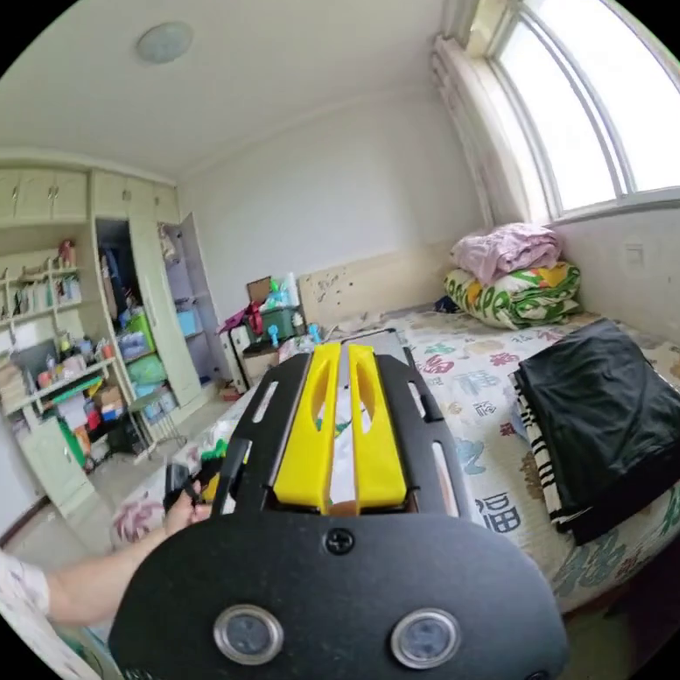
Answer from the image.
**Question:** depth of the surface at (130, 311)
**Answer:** ~256.9 cm

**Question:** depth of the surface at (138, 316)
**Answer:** ~261.5 cm

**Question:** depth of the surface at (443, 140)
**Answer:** ~247.7 cm

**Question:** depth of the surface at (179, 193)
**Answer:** ~338.7 cm

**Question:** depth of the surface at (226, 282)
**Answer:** ~352.3 cm

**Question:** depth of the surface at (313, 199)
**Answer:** ~306.2 cm

